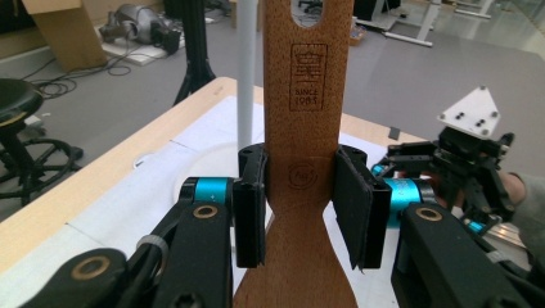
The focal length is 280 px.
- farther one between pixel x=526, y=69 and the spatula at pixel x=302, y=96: pixel x=526, y=69
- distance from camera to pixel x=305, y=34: 8 centimetres
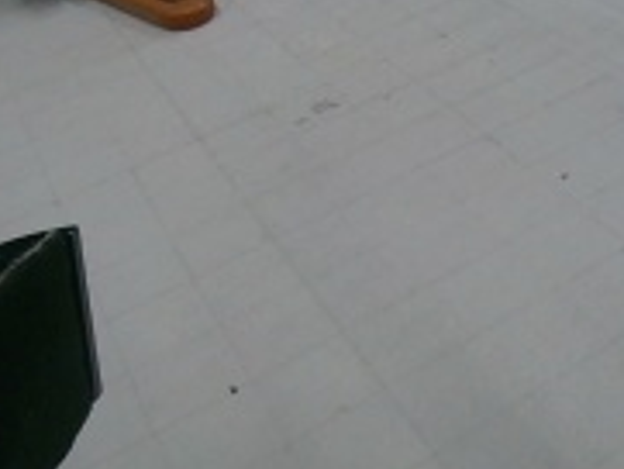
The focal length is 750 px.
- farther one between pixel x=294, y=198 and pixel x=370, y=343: pixel x=294, y=198
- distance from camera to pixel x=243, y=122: 25 centimetres
